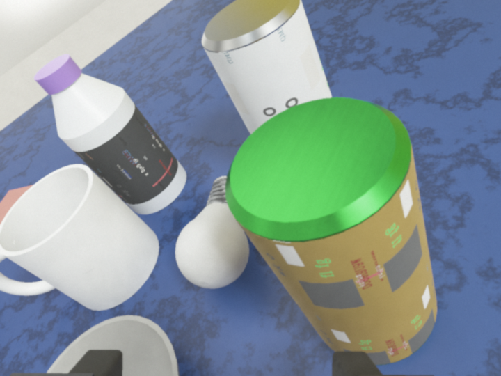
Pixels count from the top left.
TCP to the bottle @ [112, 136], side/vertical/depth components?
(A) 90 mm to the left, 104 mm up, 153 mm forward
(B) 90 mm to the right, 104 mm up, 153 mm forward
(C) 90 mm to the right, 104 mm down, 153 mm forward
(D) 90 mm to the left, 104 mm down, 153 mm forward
(A) 90 mm to the left, 104 mm up, 153 mm forward
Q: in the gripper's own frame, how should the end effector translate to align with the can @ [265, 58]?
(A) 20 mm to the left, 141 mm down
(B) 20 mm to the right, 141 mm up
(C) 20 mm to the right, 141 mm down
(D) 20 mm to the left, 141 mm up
(B) 20 mm to the right, 141 mm up
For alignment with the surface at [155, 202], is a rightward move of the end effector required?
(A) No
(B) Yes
(A) No
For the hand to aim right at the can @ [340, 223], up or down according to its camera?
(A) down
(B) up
(B) up
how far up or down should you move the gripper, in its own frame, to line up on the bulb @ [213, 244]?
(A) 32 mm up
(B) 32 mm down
(A) 32 mm up
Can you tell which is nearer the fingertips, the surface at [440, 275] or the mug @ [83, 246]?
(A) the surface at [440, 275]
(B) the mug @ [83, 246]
(A) the surface at [440, 275]
